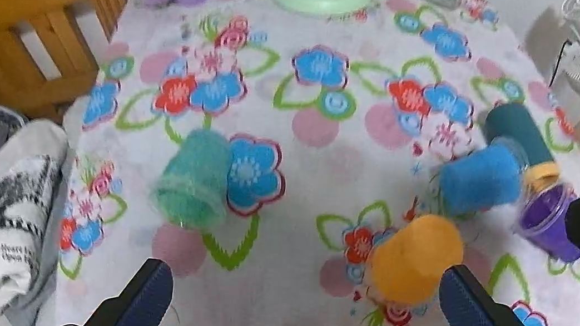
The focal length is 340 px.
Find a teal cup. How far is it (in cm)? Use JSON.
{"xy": [192, 186], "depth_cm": 27.1}
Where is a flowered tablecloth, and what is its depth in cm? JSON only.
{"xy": [300, 123], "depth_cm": 39.2}
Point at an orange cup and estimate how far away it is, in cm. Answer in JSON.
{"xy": [414, 262], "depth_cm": 23.4}
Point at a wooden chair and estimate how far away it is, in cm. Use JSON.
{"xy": [22, 40], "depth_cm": 54.8}
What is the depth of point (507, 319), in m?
0.074
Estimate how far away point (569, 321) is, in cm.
27.5
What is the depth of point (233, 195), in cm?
34.5
